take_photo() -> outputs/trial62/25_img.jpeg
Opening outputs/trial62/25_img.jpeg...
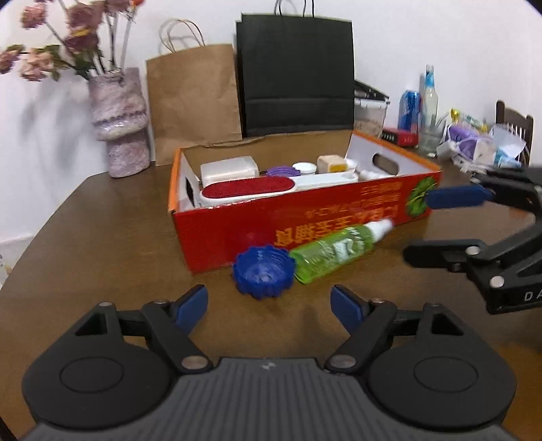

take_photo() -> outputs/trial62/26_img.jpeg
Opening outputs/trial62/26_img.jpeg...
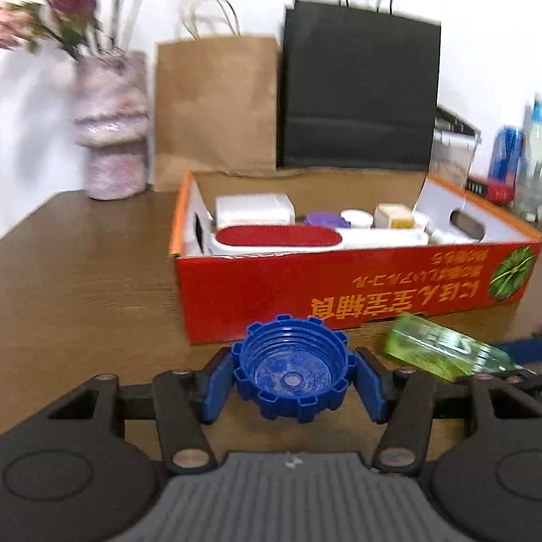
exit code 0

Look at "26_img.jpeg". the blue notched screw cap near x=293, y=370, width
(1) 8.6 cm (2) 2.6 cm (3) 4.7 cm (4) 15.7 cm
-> 3
